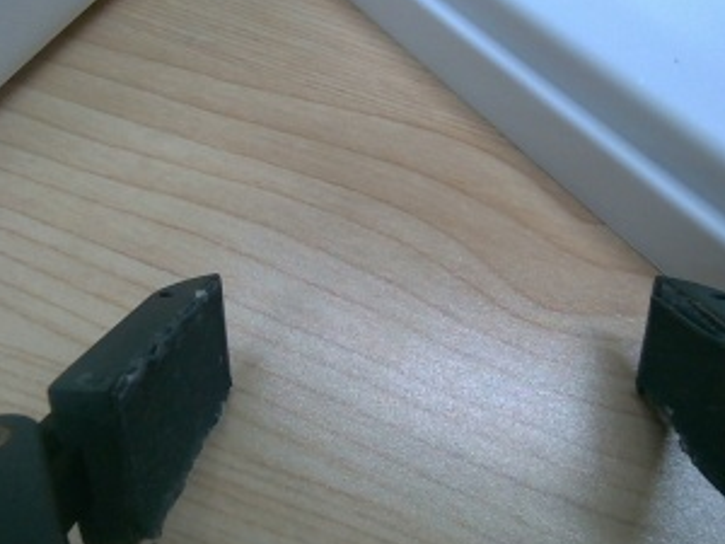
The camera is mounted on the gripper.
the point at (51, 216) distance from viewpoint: 0.127 m.
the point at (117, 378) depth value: 0.062 m.
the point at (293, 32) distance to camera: 0.155 m.
